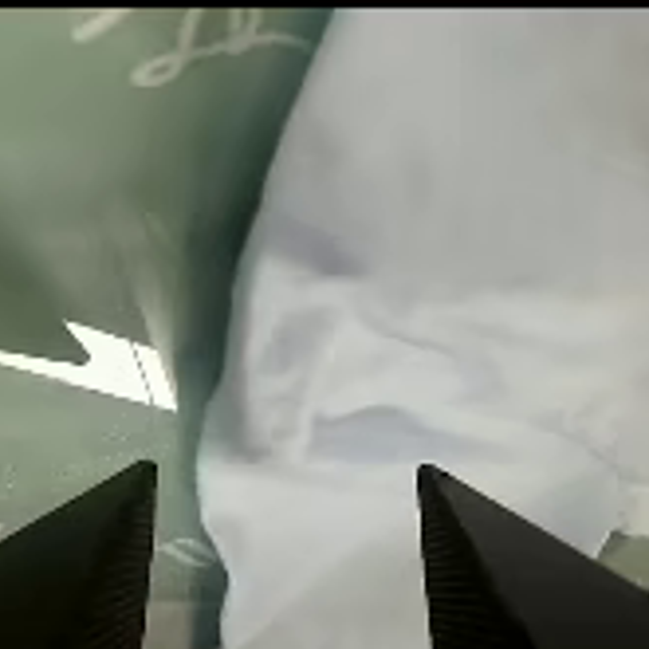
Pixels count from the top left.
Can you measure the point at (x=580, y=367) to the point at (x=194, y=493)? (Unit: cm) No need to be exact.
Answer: ~13 cm
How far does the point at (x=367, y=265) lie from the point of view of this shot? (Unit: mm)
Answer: About 206 mm from the camera.
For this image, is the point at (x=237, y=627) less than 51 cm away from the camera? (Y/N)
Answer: Y
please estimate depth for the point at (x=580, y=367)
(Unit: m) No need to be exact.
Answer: Around 0.29 m.
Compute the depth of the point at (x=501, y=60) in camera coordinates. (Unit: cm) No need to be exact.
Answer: Looks like 19 cm.
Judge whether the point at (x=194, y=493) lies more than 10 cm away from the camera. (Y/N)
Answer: Y
